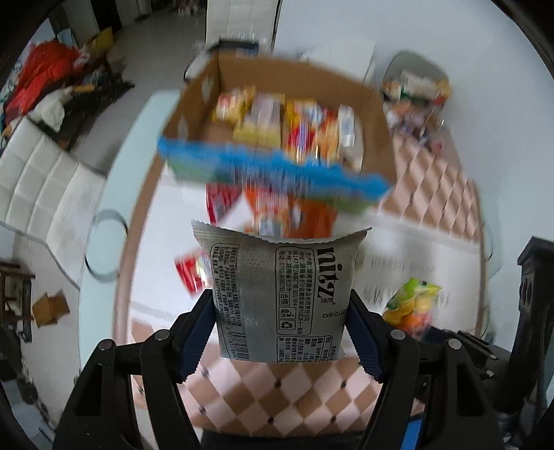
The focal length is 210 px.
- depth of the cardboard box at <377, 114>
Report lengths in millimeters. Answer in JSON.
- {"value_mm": 308}
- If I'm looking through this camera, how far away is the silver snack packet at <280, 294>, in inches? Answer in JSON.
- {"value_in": 3.8}
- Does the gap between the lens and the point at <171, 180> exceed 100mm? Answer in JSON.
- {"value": true}
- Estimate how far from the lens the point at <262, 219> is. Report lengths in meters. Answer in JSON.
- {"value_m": 0.329}
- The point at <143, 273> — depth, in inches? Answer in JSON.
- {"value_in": 11.7}
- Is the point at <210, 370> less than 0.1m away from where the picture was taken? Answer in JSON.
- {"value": false}
